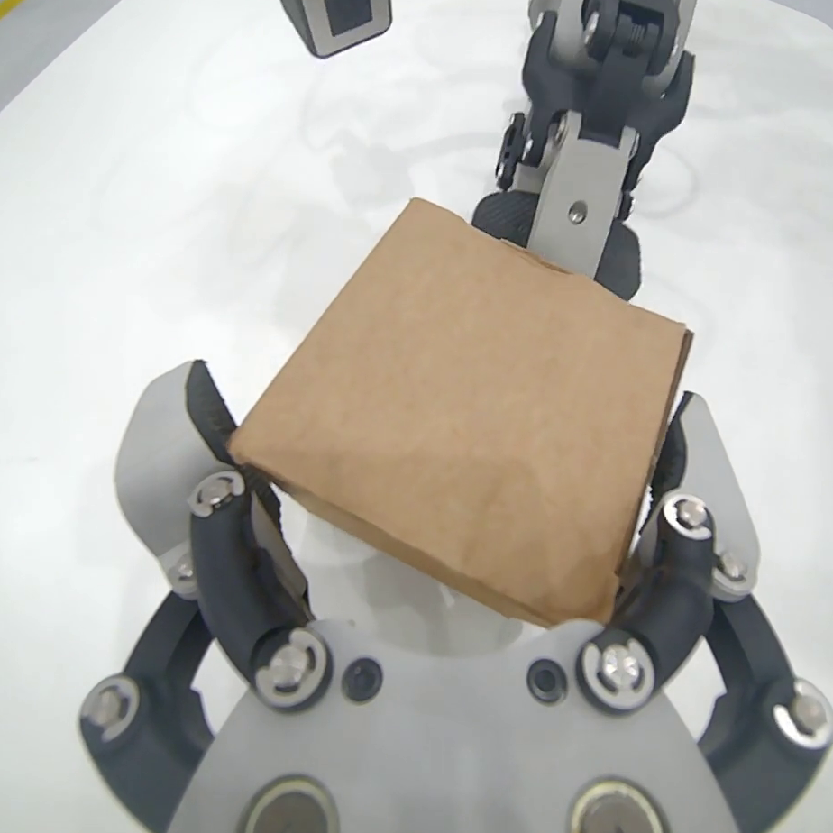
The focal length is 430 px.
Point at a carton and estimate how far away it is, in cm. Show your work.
Location: (470, 433)
Endpoints: (309, 332), (642, 492)
Size in the image = sqrt((642 - 309)**2 + (492 - 332)**2) = 369 px
Actual size ~ 8.3 cm
Distance from the camera = focal length * actual size / size in the image = 430 * 8.3 / 369 = 9.7 cm
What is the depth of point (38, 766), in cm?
11.1
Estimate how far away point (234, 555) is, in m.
0.073
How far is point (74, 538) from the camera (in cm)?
14.0
